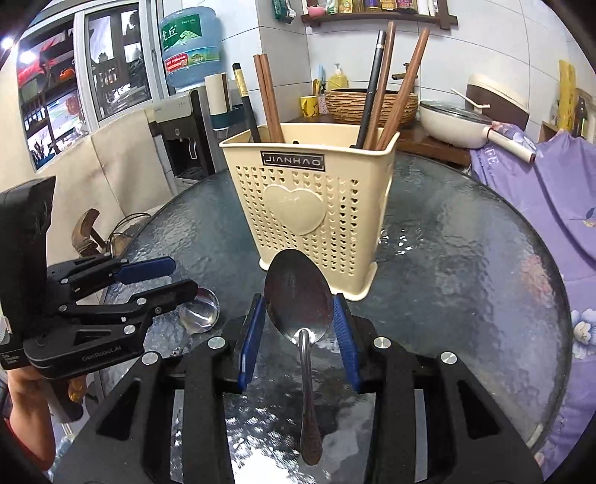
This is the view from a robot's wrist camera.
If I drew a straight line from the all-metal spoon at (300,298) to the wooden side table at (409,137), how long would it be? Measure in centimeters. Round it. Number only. 76
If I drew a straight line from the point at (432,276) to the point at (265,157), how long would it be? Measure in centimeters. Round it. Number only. 22
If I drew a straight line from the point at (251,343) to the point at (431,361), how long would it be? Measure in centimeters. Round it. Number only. 7
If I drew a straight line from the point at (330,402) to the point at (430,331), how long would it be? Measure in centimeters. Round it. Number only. 12
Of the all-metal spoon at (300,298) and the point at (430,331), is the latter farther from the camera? yep
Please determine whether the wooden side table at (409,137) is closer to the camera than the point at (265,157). nope
